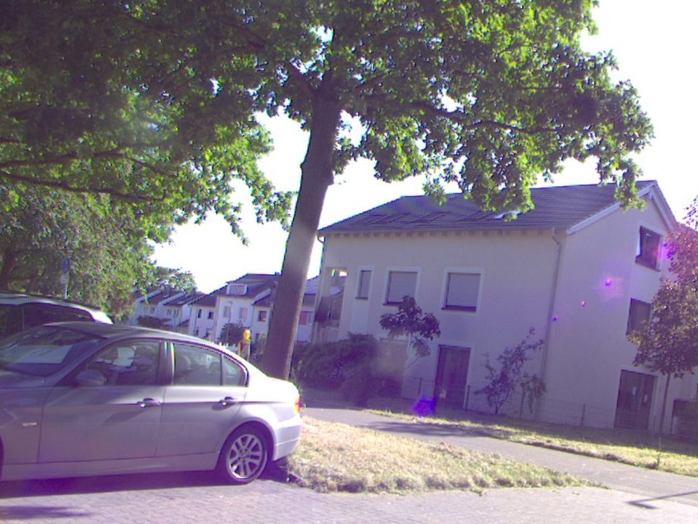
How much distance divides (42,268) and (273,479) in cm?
3567

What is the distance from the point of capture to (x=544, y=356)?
1110 inches

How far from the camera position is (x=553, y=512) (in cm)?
868

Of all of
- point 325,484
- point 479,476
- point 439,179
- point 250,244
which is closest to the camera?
point 325,484

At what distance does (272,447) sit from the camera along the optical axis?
8710 millimetres

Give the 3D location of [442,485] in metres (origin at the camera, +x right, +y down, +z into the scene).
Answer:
(1.12, 2.59, 9.51)

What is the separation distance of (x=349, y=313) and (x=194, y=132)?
23401 millimetres

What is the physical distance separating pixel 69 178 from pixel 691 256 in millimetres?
19085

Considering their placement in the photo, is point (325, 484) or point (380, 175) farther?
point (380, 175)

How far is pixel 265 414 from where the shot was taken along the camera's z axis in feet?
28.0

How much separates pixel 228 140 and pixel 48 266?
90.0 ft

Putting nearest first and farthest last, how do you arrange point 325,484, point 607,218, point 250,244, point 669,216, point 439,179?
point 325,484 → point 439,179 → point 250,244 → point 607,218 → point 669,216

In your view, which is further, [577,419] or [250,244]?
[577,419]

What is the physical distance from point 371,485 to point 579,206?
2446 cm

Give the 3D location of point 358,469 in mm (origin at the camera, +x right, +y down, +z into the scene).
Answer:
(115, 2337, 9410)

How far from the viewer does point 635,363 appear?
26922 mm

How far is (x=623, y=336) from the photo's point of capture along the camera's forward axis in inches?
1218

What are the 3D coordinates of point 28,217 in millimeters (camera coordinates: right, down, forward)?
(-13257, -1638, 37372)

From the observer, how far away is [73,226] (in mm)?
41519

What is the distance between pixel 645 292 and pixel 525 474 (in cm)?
2287

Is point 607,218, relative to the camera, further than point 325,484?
Yes

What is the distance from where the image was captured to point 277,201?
75.6ft

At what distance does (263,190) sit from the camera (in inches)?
889
